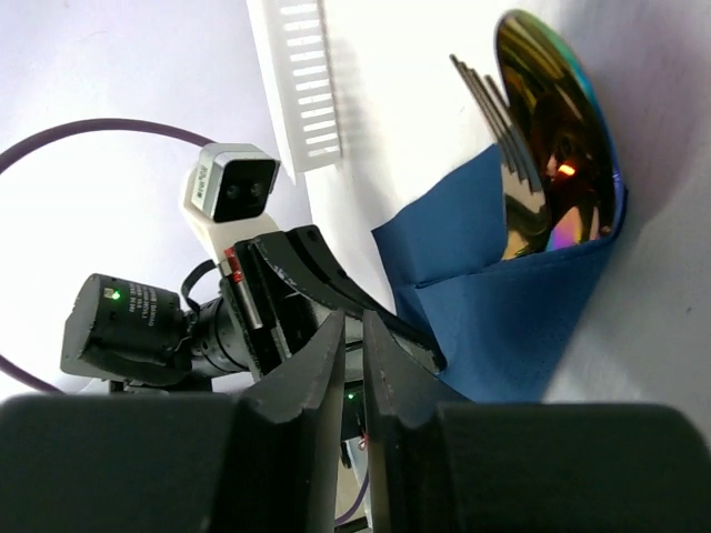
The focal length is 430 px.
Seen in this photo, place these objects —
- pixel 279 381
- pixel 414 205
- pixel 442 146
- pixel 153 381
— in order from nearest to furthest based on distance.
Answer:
1. pixel 279 381
2. pixel 442 146
3. pixel 414 205
4. pixel 153 381

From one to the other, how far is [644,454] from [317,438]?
0.053 metres

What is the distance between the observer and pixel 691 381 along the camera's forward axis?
0.092 metres

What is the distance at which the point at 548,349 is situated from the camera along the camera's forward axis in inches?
5.28

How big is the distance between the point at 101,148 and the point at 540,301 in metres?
0.633

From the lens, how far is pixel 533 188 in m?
0.113

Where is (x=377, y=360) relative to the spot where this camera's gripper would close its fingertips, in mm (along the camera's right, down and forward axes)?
(6, 3, -50)

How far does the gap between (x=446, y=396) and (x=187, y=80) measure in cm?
62.3

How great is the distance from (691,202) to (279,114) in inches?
11.73

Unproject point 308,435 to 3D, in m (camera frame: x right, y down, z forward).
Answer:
(-0.007, 0.023, 0.061)

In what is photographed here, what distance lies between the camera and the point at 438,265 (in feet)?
0.673

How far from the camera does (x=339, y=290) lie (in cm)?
24.3

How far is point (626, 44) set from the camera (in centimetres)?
8.6

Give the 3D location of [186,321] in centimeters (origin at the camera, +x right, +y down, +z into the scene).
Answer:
(-11.3, 3.4, 28.5)

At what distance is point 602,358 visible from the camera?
11.5 cm

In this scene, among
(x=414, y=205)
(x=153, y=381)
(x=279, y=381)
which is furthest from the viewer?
(x=153, y=381)

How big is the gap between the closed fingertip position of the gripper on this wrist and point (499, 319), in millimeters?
51

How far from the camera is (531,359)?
14.4cm

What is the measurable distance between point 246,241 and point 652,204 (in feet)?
0.672

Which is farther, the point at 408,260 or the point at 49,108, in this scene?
the point at 49,108

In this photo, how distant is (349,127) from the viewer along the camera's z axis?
1.016 feet

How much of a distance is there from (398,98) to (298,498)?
192 millimetres

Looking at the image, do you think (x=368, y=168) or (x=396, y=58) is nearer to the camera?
(x=396, y=58)

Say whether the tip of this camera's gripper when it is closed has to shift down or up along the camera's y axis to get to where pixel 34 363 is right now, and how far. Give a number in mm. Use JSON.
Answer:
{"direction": "down", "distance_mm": 134}

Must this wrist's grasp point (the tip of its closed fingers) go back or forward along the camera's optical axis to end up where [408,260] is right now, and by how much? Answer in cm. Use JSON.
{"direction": "forward", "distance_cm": 9.5}

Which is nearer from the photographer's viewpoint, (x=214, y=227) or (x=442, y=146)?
(x=442, y=146)

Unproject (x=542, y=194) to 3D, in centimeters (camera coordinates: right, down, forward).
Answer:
(4.7, -1.9, 11.0)
